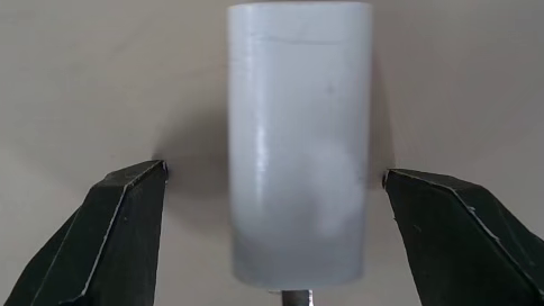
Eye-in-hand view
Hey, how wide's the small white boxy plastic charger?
approximately 2.7 cm
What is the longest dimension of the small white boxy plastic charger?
approximately 5.4 cm
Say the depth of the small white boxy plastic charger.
approximately 8.2 cm
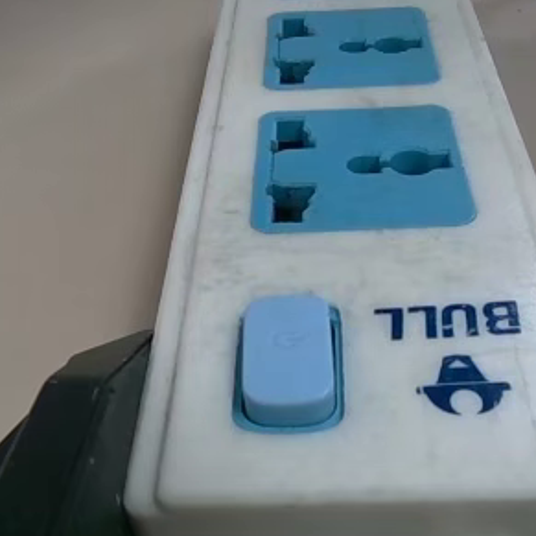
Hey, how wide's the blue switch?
approximately 1.2 cm
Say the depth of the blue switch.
approximately 8.2 cm
